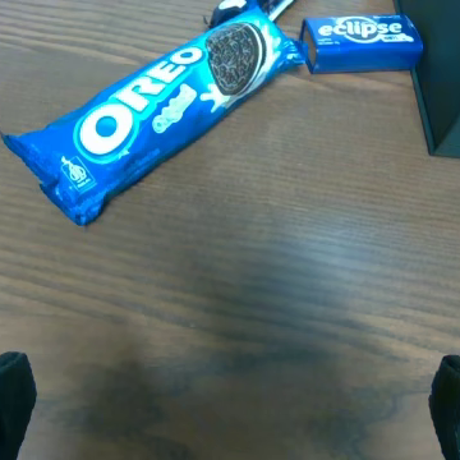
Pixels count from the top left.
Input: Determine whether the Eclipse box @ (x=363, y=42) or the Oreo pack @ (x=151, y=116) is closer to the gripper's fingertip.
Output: the Oreo pack
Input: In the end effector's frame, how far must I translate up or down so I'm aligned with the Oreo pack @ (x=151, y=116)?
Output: up 3.1 cm
